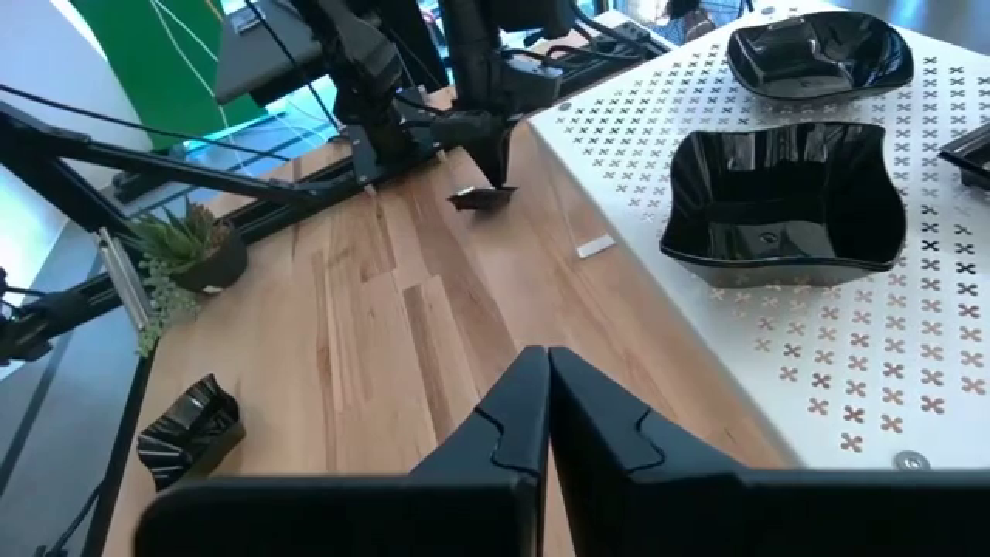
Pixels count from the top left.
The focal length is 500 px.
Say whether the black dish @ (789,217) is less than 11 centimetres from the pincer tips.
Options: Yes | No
No
